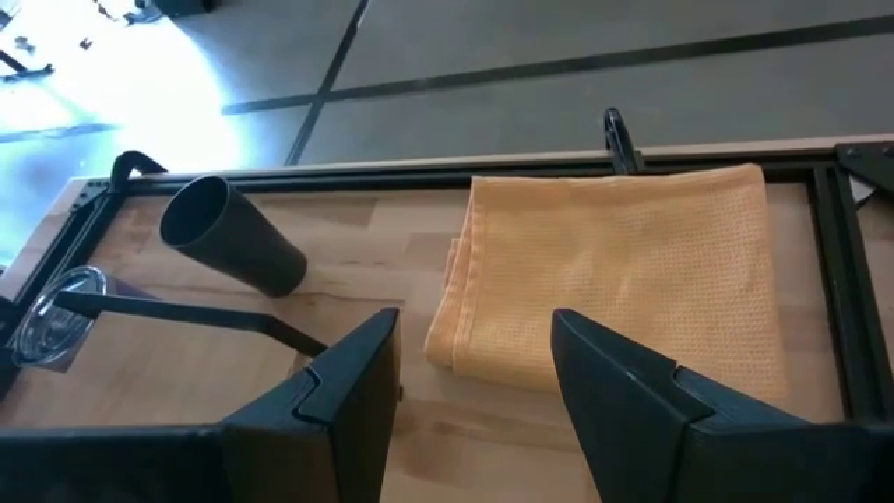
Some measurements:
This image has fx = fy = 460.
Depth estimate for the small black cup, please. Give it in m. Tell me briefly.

Roughly 0.394 m.

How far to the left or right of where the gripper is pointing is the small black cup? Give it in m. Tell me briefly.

Looks like 0.212 m left.

